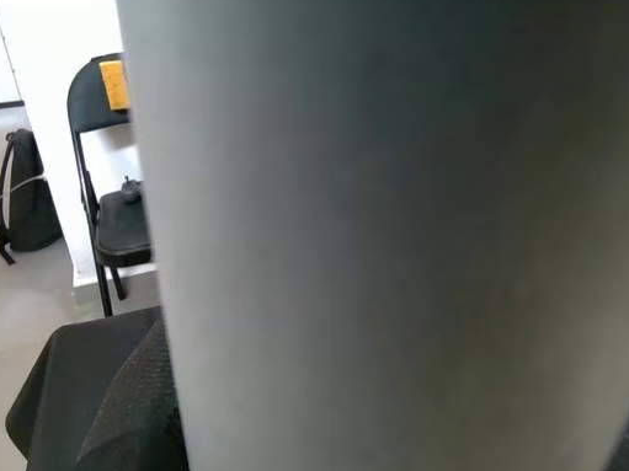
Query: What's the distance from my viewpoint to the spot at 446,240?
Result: 5.0 centimetres
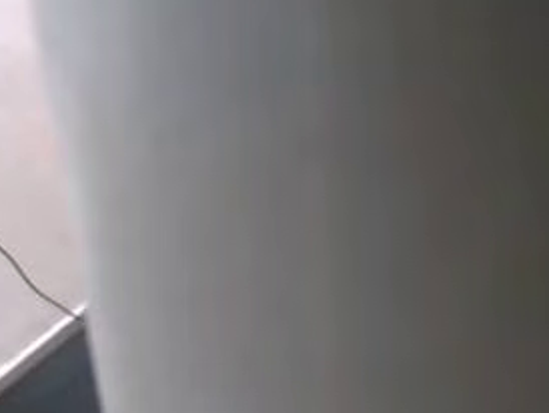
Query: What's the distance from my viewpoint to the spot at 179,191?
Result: 5.0 centimetres
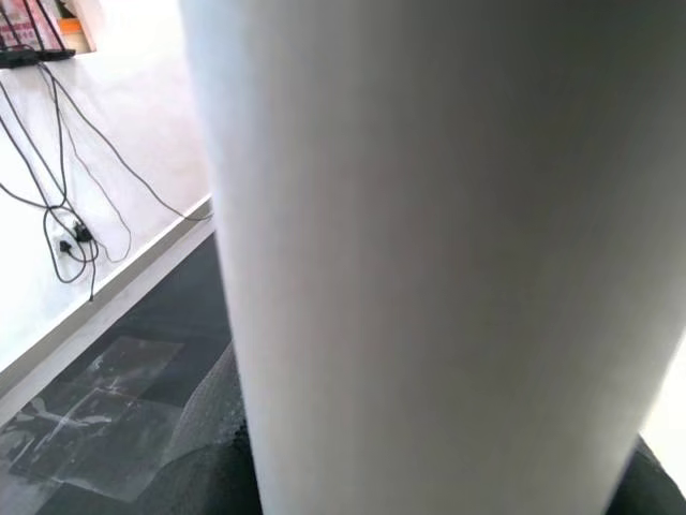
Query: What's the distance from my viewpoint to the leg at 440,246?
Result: 4.5 centimetres
